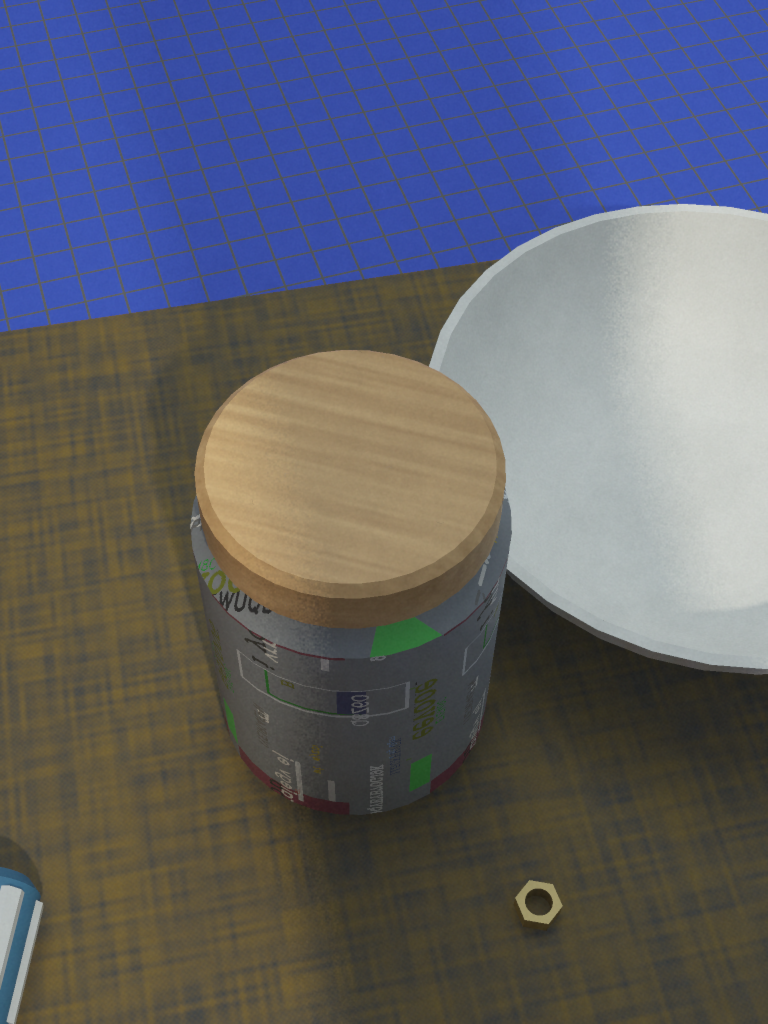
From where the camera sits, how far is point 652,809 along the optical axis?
0.34m

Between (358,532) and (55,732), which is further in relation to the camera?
(55,732)

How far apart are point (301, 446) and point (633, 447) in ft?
0.51

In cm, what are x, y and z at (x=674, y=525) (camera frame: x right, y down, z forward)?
(8.1, 0.4, 38.4)

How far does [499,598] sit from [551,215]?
21.0 cm

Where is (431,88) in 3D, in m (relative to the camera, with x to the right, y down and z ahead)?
(0.017, -0.155, 0.501)

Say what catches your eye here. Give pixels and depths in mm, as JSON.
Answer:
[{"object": "nut", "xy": [544, 893], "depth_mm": 324}]

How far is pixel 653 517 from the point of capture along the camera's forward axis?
385mm

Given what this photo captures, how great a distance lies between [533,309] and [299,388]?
0.13 metres

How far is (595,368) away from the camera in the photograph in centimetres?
40.9

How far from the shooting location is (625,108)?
496 mm

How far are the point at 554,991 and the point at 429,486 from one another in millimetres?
127

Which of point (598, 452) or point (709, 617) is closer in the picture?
point (709, 617)

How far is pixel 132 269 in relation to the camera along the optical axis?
44.7 centimetres

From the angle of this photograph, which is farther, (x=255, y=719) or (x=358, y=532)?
(x=255, y=719)

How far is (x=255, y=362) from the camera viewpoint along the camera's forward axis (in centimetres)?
42.3

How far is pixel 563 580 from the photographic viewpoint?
1.192 ft

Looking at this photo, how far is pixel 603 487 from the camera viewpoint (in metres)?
0.39
